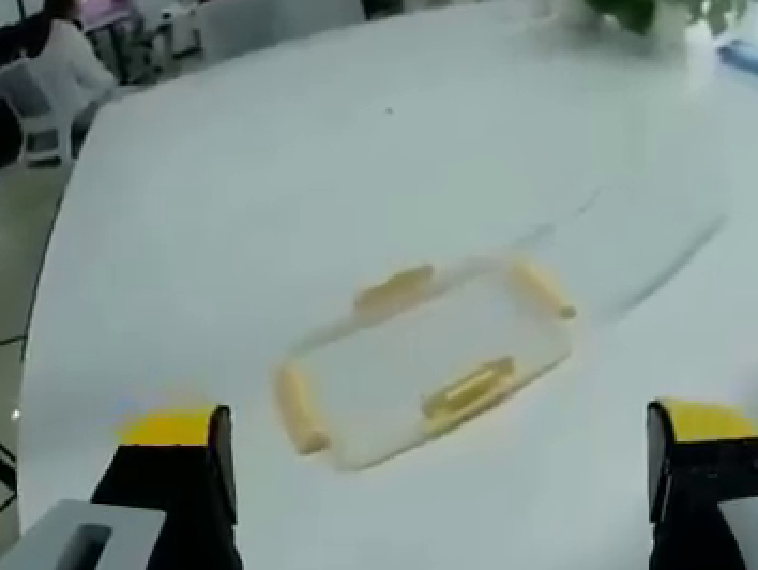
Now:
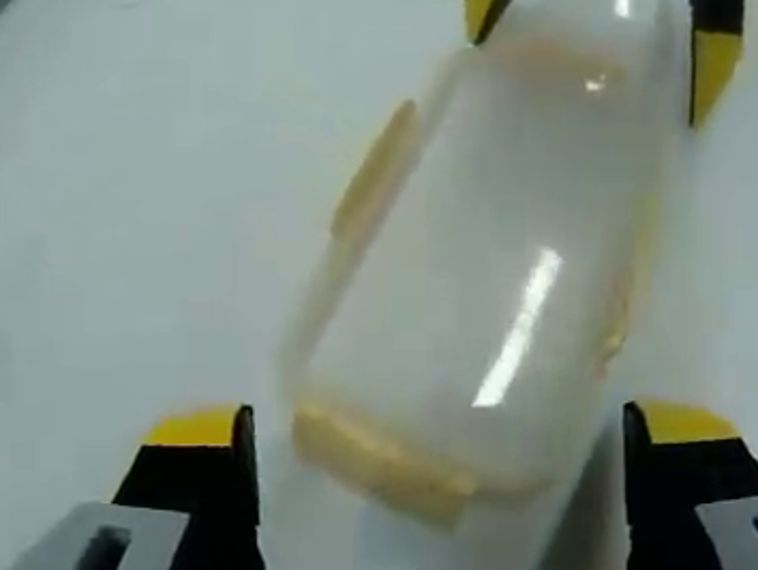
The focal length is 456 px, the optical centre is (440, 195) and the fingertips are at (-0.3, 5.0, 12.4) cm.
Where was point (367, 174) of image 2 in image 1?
[384, 289]
